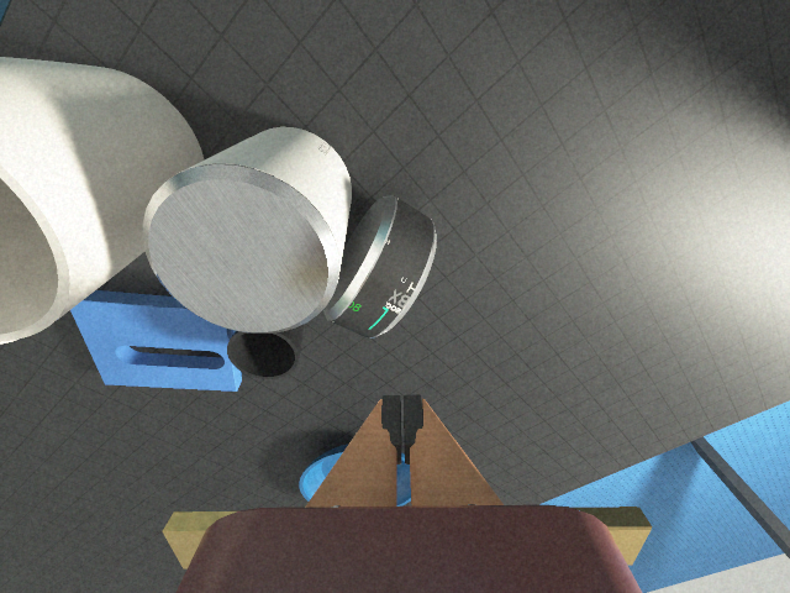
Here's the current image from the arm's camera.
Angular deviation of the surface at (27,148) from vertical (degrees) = 0
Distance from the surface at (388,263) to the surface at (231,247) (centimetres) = 7.2
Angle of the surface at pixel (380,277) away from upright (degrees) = 71
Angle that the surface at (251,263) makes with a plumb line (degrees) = 90
